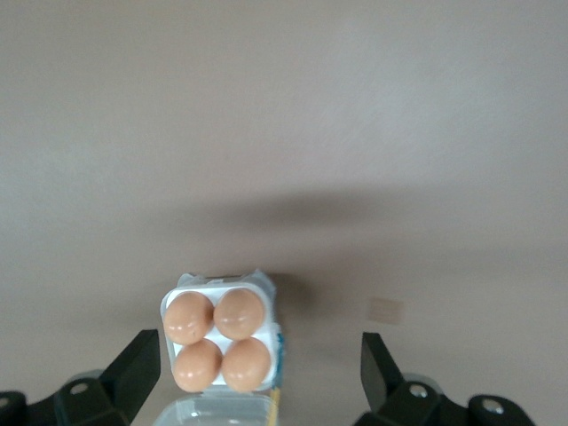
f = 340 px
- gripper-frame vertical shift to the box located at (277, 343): 7 centimetres down
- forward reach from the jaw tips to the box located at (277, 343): 13 centimetres
